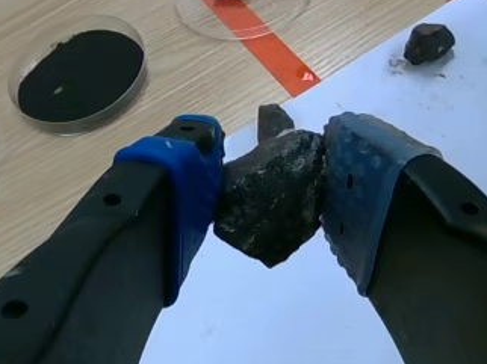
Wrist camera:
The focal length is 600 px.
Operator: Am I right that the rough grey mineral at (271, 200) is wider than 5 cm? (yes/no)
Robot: No.
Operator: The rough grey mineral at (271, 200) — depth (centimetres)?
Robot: 13.9 cm.
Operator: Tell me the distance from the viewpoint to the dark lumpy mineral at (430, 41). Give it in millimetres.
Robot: 327 mm.
